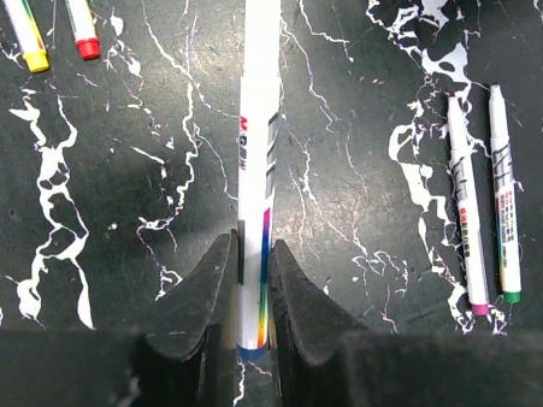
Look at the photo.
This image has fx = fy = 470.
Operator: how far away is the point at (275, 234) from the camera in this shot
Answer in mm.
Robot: 260 millimeters.
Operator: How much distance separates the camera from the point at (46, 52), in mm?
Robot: 220 millimeters.
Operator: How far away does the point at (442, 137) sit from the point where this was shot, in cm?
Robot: 26.9 centimeters.
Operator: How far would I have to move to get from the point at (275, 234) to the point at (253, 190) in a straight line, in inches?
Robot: 5.4 inches.
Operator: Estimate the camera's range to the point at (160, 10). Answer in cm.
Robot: 23.0 centimeters.
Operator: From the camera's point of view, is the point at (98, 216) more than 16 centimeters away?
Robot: Yes.
